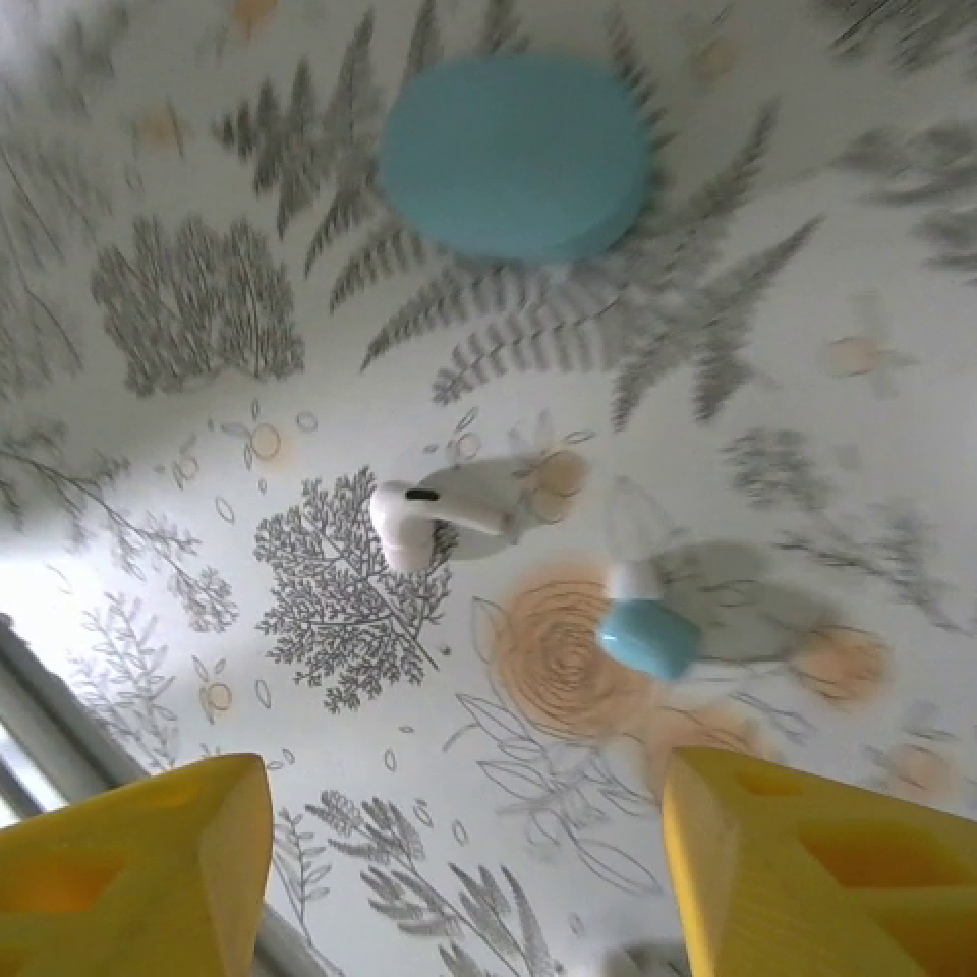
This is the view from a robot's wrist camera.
Operator: Estimate the distance that separates the pale-blue earbud at pixel (x=640, y=621) and the loose white earbud at pixel (x=448, y=509).
Robot: 2.0 inches
Operator: 1 inch of clearance, enough for the light-blue case at pixel (x=511, y=157)?
Robot: no
Operator: How far back from the lens is the loose white earbud at pixel (x=448, y=509)?
Robot: 7.4 inches
Operator: How long is the light-blue case at pixel (x=511, y=157) at its longest point?
Robot: 2.4 inches
